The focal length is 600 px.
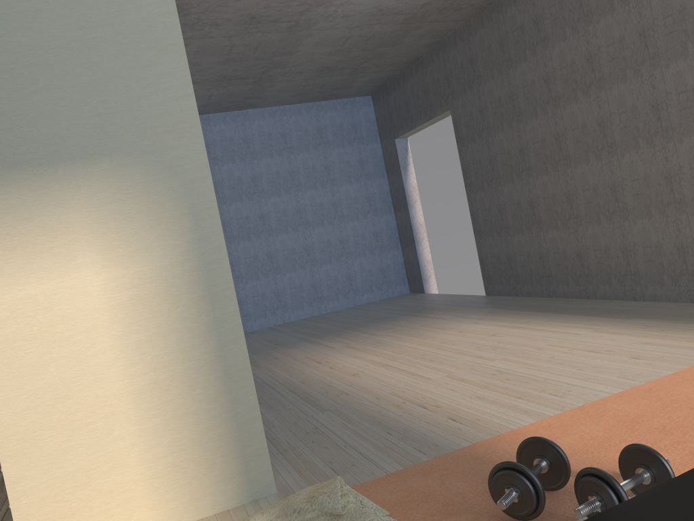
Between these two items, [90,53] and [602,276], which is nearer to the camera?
[90,53]

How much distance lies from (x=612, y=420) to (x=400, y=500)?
3.07 ft

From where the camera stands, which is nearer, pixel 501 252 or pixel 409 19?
pixel 409 19

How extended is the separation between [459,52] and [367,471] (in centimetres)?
491

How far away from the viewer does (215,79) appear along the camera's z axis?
614 centimetres

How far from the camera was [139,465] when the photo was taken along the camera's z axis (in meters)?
2.16

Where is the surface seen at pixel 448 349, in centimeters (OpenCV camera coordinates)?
(72, 63, 426)

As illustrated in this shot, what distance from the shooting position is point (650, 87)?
4137 mm

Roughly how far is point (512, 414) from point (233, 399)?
1.24m

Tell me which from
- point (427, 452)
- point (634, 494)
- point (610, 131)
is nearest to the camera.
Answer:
point (634, 494)

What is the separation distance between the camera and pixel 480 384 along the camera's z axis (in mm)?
3224

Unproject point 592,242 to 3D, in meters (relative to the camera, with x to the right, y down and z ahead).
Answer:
(2.01, -0.15, 4.94)

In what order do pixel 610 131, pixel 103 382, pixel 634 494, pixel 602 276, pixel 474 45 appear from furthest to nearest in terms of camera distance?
pixel 474 45 > pixel 602 276 > pixel 610 131 > pixel 103 382 > pixel 634 494

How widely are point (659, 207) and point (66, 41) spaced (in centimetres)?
388

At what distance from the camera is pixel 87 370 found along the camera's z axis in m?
2.11

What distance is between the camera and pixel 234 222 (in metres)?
7.56

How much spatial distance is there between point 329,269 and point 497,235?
8.44ft

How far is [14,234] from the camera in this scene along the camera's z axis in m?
2.04

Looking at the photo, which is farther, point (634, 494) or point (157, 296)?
point (157, 296)

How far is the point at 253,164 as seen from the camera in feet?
25.1

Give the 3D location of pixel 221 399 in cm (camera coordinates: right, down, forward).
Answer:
(-47, 52, 226)

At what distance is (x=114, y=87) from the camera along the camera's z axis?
2.17 meters

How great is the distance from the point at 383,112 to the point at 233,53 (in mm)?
2932
